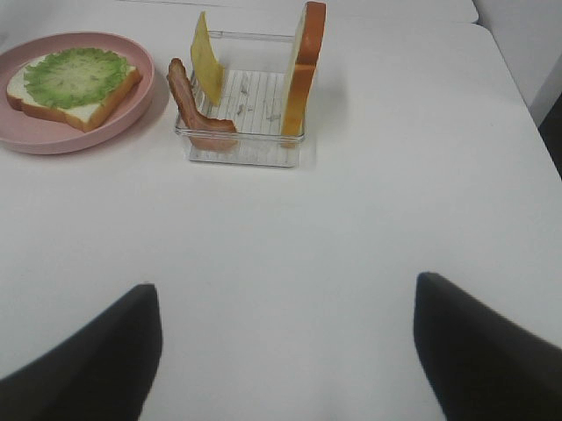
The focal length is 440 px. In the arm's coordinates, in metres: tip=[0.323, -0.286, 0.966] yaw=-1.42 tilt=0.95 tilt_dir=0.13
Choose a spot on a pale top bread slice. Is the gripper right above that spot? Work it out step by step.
Pale top bread slice: pixel (84, 117)
Going straight down, the gripper lands at: (263, 420)
Gap right in the image: about -0.197 m
Gap up in the image: about 0.295 m
Image right, in the arm's axes = (cos(yaw), sin(yaw)) = (cos(-1.42), sin(-1.42)) = (0.150, -0.989)
Image up, in the arm's axes = (-sin(yaw), cos(yaw)) = (0.989, 0.150)
Move = gap right * image right + gap up * image up = -0.197 * (0.150, -0.989) + 0.295 * (0.989, 0.150) = (0.262, 0.239) m
New position = tip + move = (0.323, -0.286) + (0.262, 0.239) = (0.585, -0.047) m
Length of the move = sqrt(0.262^2 + 0.239^2) = 0.355 m
Lined up (within 0.02 m)? 0.355 >= 0.02, so no
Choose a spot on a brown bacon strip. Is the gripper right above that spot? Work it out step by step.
Brown bacon strip: pixel (178, 81)
Going straight down, the gripper lands at: (263, 420)
Gap right in the image: about -0.089 m
Gap up in the image: about 0.297 m
Image right, in the arm's axes = (cos(yaw), sin(yaw)) = (cos(-1.42), sin(-1.42)) = (0.150, -0.989)
Image up, in the arm's axes = (-sin(yaw), cos(yaw)) = (0.989, 0.150)
Move = gap right * image right + gap up * image up = -0.089 * (0.150, -0.989) + 0.297 * (0.989, 0.150) = (0.280, 0.133) m
New position = tip + move = (0.323, -0.286) + (0.280, 0.133) = (0.603, -0.153) m
Length of the move = sqrt(0.280^2 + 0.133^2) = 0.310 m
Lined up (within 0.02 m)? 0.310 >= 0.02, so no
